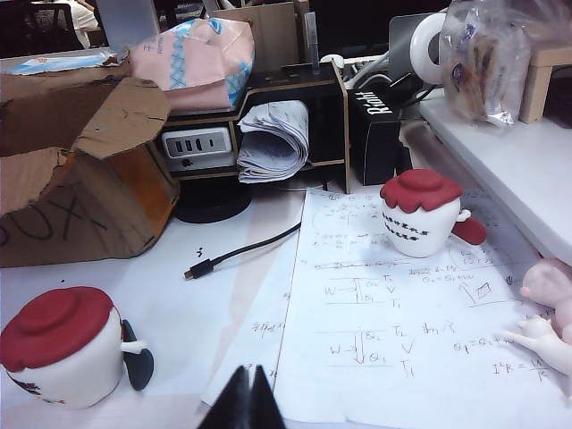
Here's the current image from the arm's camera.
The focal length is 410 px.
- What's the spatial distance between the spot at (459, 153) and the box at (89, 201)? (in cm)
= 38.9
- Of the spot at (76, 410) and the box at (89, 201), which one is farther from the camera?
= box at (89, 201)
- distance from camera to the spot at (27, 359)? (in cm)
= 22.6
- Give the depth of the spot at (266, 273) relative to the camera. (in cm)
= 37.4
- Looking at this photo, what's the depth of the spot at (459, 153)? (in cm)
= 46.4
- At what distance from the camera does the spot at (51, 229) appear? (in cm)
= 39.4
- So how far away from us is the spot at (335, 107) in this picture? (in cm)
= 52.8
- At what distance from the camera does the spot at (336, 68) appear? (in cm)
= 56.3
